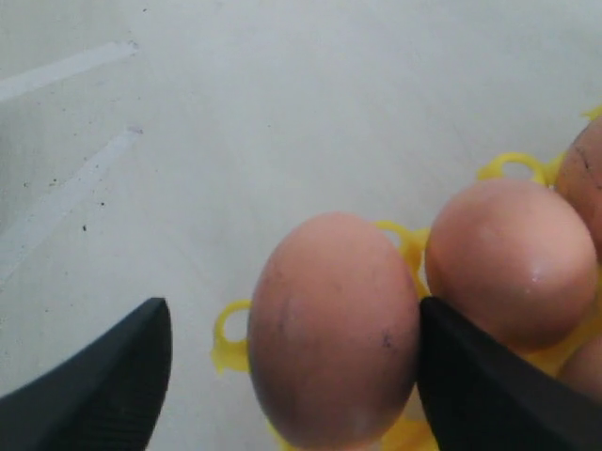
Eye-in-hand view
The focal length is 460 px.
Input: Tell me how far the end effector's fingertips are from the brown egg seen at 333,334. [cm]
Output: 2.9 cm.
